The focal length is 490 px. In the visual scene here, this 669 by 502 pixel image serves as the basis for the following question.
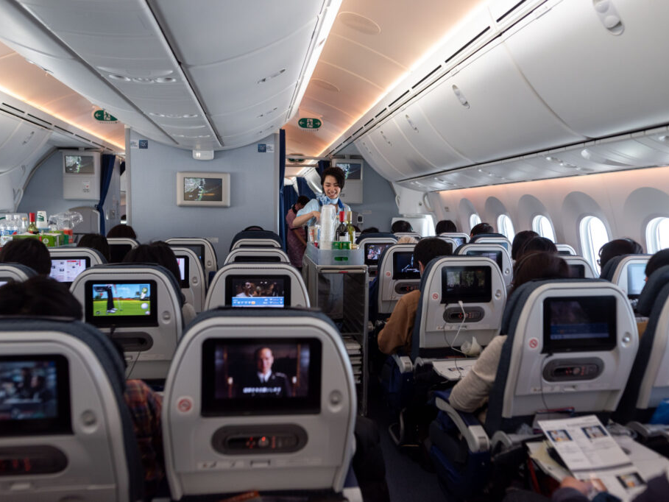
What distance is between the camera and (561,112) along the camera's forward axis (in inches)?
201

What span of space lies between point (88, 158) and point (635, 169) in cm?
1485

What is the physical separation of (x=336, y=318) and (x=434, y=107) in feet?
12.9

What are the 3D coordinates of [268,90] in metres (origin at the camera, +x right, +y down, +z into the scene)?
(-0.75, -1.81, 5.58)

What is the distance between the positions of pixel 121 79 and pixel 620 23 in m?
4.02

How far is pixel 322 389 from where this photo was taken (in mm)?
1811

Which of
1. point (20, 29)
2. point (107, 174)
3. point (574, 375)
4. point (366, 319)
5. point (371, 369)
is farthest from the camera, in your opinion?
point (107, 174)

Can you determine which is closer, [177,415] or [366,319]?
[177,415]

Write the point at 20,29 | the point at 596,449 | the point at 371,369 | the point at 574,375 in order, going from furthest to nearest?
the point at 371,369
the point at 20,29
the point at 574,375
the point at 596,449

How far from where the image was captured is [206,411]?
1.79 metres

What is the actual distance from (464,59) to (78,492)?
5.58 metres

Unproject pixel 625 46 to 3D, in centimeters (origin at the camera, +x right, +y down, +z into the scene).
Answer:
(218, -154, 368)

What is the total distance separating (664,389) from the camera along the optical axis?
2.65 meters

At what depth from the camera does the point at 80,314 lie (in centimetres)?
211

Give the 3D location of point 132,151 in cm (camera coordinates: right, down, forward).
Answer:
(-400, -197, 974)

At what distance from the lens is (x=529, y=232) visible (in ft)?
23.9

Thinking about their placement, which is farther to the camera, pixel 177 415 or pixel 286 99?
pixel 286 99

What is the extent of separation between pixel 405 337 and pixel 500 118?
3436 mm

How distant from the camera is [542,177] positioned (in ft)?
26.6

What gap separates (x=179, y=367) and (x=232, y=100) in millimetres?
4355

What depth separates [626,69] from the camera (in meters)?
3.89

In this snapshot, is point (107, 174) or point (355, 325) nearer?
point (355, 325)

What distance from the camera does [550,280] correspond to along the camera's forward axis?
255 centimetres
